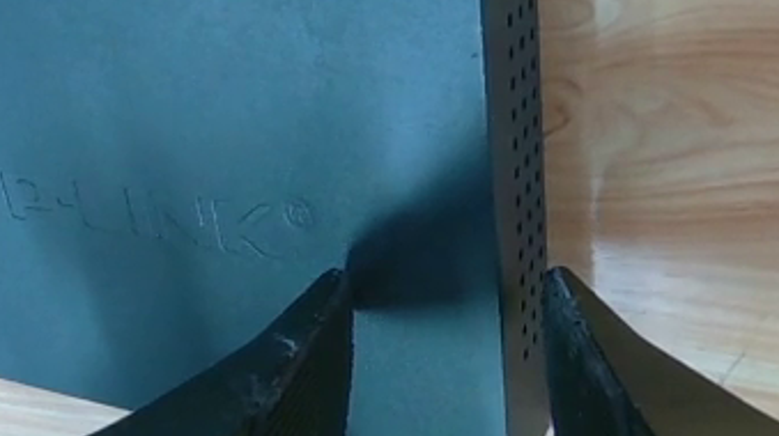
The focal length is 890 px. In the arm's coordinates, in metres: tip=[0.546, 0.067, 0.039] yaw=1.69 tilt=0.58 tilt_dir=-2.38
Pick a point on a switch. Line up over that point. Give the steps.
Switch: at (168, 145)
Where the gripper would land: (449, 285)
Gap right in the picture: about -0.049 m
Gap up in the picture: about 0.020 m
Picture right, in the arm's axes = (cos(yaw), sin(yaw)) = (cos(1.69), sin(1.69)) = (-0.119, 0.993)
Picture up, in the arm's axes = (-sin(yaw), cos(yaw)) = (-0.993, -0.119)
Move = gap right * picture right + gap up * picture up = -0.049 * (-0.119, 0.993) + 0.020 * (-0.993, -0.119) = (-0.014, -0.051) m
Goal = tip + move = (0.546, 0.067) + (-0.014, -0.051) = (0.532, 0.016) m
Distance to move = sqrt((-0.014)^2 + (-0.051)^2) = 0.053 m
Lined up before moving (within 0.02 m)? 0.053 >= 0.02, so no
